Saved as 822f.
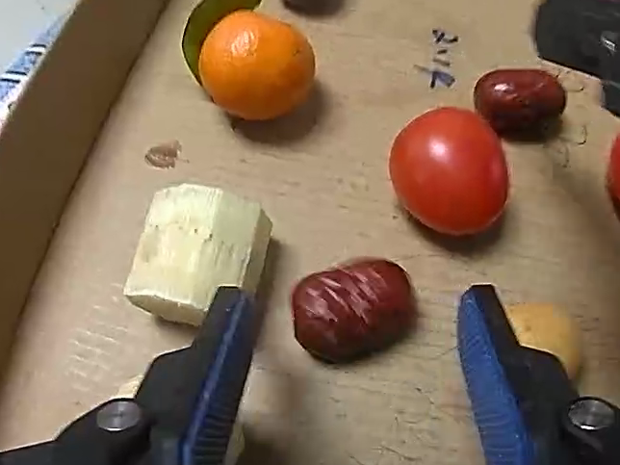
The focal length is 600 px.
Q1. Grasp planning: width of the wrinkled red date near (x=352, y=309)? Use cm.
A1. 3.1 centimeters.

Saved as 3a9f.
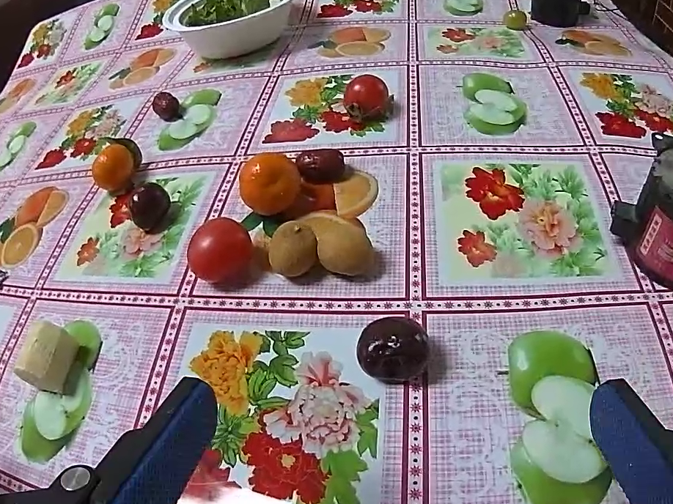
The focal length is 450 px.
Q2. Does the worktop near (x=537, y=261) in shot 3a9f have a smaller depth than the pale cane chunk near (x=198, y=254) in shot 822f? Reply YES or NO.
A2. NO.

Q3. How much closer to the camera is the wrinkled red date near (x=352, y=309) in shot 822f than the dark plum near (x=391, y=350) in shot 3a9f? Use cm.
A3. 3.4 centimeters.

